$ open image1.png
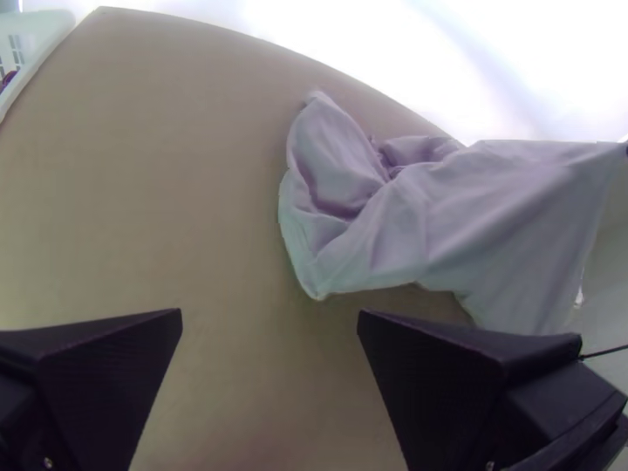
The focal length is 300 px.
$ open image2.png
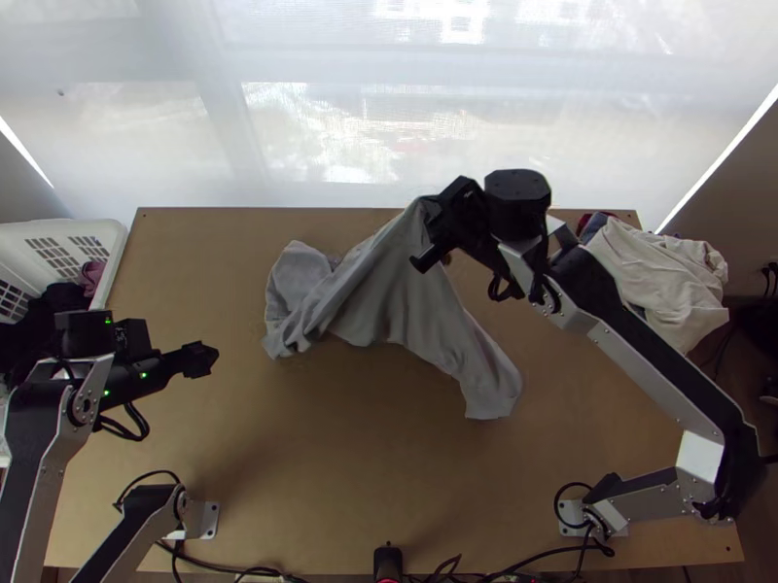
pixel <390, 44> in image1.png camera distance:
0.60 m
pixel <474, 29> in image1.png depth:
0.51 m
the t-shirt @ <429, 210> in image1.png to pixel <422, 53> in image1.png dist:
0.57 m
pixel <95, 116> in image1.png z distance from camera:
0.25 m
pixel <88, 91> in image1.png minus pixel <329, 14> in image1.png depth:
-0.23 m
